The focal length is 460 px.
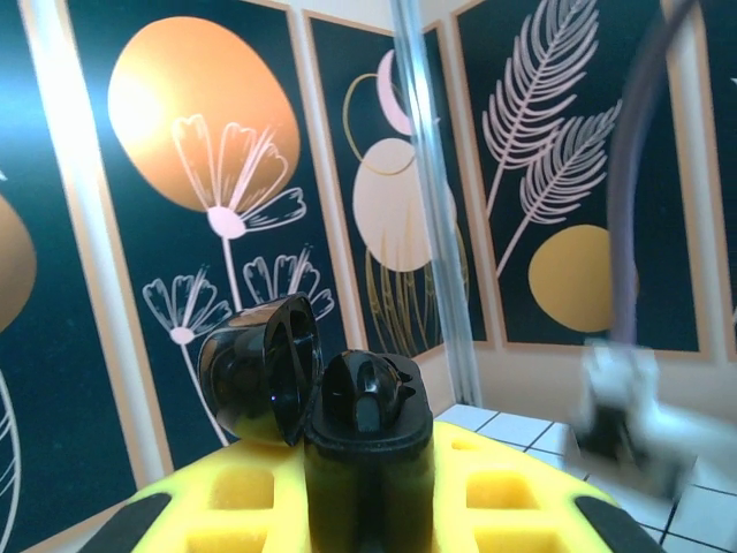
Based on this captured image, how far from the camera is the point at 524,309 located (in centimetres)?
83.7

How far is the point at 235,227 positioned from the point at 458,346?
0.518 m

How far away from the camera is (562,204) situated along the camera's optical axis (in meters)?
0.752

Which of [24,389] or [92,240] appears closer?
[24,389]

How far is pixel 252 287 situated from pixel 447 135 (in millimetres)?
489

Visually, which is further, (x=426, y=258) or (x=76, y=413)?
(x=426, y=258)

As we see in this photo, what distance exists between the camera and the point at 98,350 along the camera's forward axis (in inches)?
19.87

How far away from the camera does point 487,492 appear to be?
72 millimetres

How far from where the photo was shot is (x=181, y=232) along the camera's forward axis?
0.576 m

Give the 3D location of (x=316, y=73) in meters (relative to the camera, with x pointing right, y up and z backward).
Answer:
(-0.082, 0.335, -0.739)

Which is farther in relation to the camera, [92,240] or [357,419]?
[92,240]

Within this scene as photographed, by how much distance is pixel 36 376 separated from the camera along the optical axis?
0.465 meters

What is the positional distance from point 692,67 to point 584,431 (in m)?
0.646

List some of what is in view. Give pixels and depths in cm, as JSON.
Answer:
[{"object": "open lid", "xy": [259, 369], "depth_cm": 7.0}, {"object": "charging case", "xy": [366, 416], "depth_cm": 6.6}]

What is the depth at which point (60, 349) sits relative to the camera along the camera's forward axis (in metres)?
0.480

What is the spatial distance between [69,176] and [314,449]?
0.550 metres

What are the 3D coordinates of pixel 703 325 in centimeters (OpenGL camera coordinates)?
(48.1, -6.6, -64.3)

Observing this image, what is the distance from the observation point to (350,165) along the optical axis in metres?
0.781
